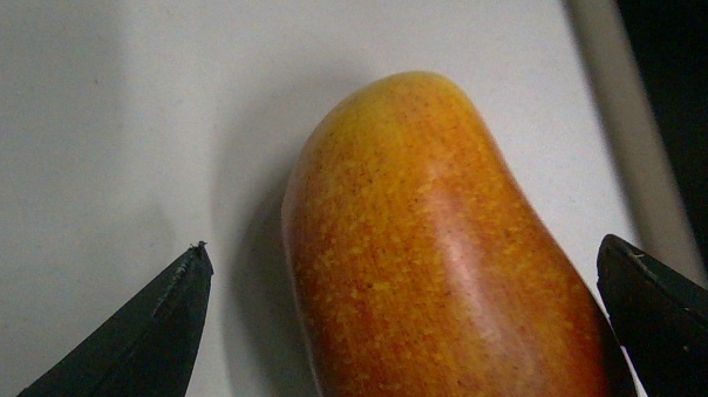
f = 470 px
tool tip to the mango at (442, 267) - 1in.
